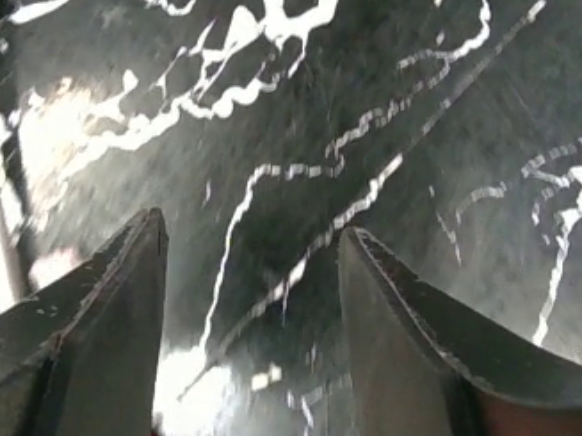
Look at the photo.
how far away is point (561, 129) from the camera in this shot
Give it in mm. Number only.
182

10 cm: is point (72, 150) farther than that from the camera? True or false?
True.

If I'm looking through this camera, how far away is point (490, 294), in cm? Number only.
18.7

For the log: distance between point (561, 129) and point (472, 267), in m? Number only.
0.043

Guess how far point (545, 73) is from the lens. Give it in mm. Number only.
181

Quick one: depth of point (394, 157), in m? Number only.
0.184

